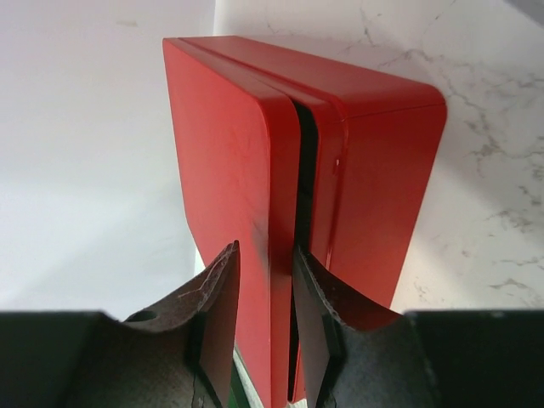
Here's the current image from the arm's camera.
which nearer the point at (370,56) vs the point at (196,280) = point at (196,280)
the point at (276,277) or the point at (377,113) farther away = point at (276,277)
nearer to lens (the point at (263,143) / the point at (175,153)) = point at (263,143)
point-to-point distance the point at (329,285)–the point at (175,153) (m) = 0.47
